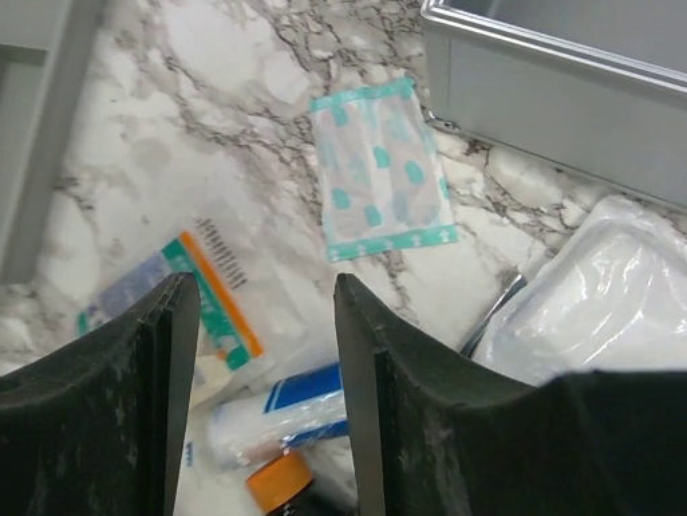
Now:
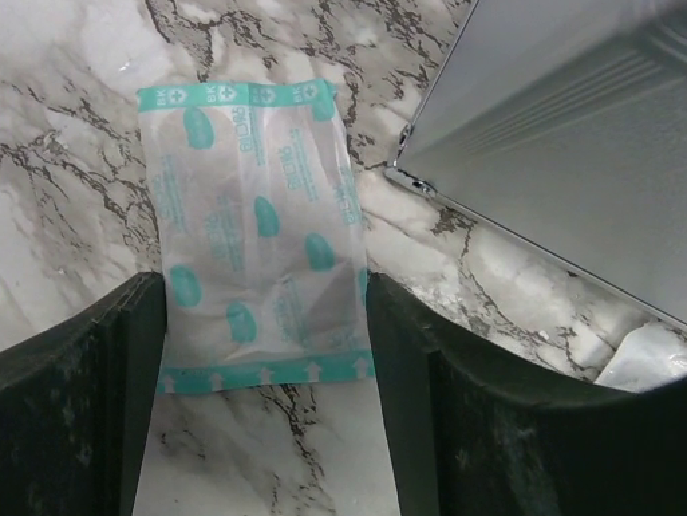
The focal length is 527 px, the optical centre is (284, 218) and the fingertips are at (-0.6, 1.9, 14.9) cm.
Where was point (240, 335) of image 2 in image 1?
[372, 222]
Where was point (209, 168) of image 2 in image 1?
[347, 135]
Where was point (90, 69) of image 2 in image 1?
[268, 91]
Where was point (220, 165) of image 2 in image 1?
[352, 133]
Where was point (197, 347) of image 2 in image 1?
[349, 231]
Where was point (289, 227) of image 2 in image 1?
[395, 160]
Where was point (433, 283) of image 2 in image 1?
[468, 184]
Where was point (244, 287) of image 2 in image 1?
[372, 196]
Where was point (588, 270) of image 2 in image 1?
[569, 165]
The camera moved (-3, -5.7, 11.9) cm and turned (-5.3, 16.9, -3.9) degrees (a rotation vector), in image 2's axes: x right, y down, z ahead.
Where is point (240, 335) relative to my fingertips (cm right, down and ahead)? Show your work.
Match in image 1: (372, 222)
Lens distortion: small
Without the rotation = (372, 222) rotated by (5.3, -16.9, 3.9) degrees = (217, 174)
Parallax in y = 174 - 335 = -161 px
Pixels from centre = 174 - 218 = -44 px
Depth = (focal length * move down - pixels from centre * move ahead) / parallax = (527 * (-5.7) - (-44) * 11.9) / (-161) = (-3003.9 - (-523.6)) / (-161) = -2480.3 / (-161) = 15.4 cm
Right of the camera = (x - centre x) * depth / focal length = (240 - 284) * 15.4 / 527 = -1.3 cm
Down from the camera = (y - centre y) * depth / focal length = (335 - 218) * 15.4 / 527 = 3.4 cm
From the fingertips = (right, down, depth) - fingertips = (-1.3, 3.4, 15.4) - (-0.6, 1.9, 14.9) = (-0.7, 1.5, 0.5) cm
Between the fingers? maybe
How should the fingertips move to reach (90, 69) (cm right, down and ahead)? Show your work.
Match in image 1: (268, 91)
Lens distortion: small
Without the rotation = (268, 91) rotated by (5.3, -16.9, 3.9) degrees = (115, 23)
Parallax in y = 23 - 69 = -46 px
Pixels from centre = 23 - 218 = -195 px
Depth = (focal length * move down - pixels from centre * move ahead) / parallax = (527 * (-5.7) - (-195) * 11.9) / (-46) = (-3003.9 - (-2320.5)) / (-46) = -683.4 / (-46) = 14.9 cm
Right of the camera = (x - centre x) * depth / focal length = (90 - 284) * 14.9 / 527 = -5.5 cm
Down from the camera = (y - centre y) * depth / focal length = (69 - 218) * 14.9 / 527 = -4.2 cm
From the fingertips = (right, down, depth) - fingertips = (-5.5, -4.2, 14.9) - (-0.6, 1.9, 14.9) = (-4.9, -6.1, 0.0) cm
Between the fingers? no
